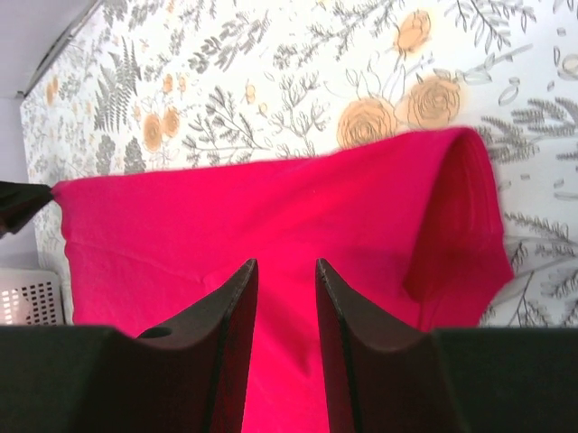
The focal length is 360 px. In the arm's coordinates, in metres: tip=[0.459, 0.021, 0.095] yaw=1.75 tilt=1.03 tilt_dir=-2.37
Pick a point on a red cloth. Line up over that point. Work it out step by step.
Red cloth: pixel (400, 211)
Where the gripper would land: (371, 246)
Gap right in the image ≈ 0.018 m
Gap up in the image ≈ 0.021 m
Image right, in the arm's axes = (cos(yaw), sin(yaw)) = (cos(1.75), sin(1.75)) = (-0.178, 0.984)
Image up, in the arm's axes = (-sin(yaw), cos(yaw)) = (-0.984, -0.178)
Move = gap right × image right + gap up × image up = 0.018 × (-0.178, 0.984) + 0.021 × (-0.984, -0.178) = (-0.024, 0.014) m
New position = tip + move = (0.459, 0.021) + (-0.024, 0.014) = (0.435, 0.035) m
Distance to move = √((-0.024)² + 0.014²) = 0.028 m
Lined up already (within 0.02 m)? 0.028 ≥ 0.02, so no
